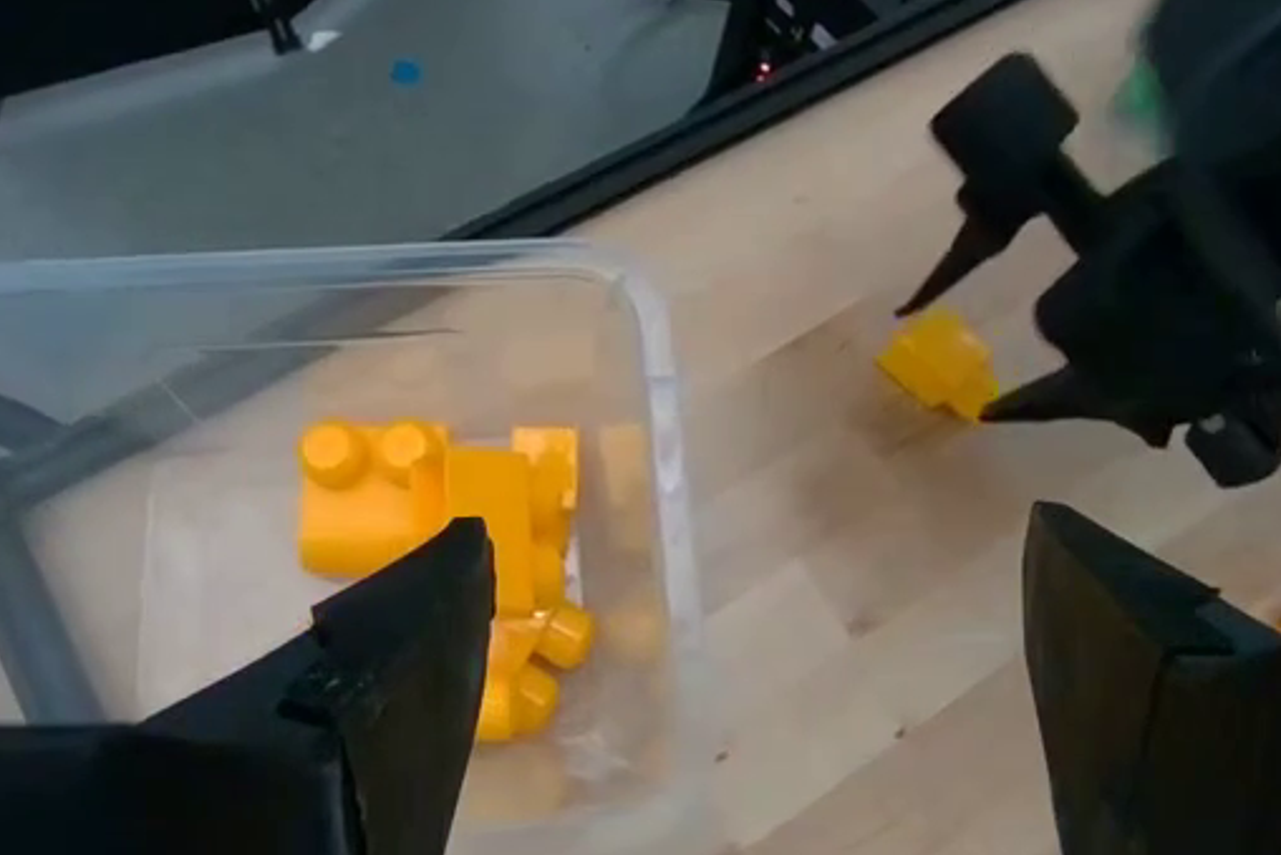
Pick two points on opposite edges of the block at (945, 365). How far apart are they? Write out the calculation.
True size ≈ 4.3 cm
Endpoints: (916, 402), (973, 331)
Apparent size = √((973 − 916)² + (402 − 331)²) = 91 px
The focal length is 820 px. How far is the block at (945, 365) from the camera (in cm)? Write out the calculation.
Distance = focal length × true size ÷ apparent size = 820 × 4.3 ÷ 91 = 38.7 cm
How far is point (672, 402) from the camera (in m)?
0.261
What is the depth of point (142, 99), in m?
1.387
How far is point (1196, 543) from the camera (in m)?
0.413
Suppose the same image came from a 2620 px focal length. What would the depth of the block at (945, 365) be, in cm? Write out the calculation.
Distance = focal length × true size ÷ apparent size = 2620 × 4.3 ÷ 91 = 123.8 cm
